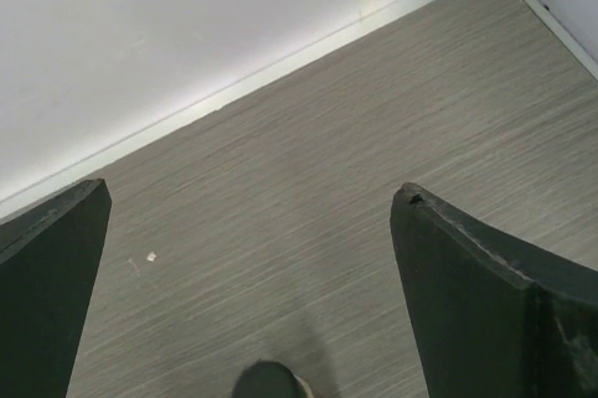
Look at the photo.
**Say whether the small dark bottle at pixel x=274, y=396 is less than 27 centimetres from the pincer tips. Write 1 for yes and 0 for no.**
1

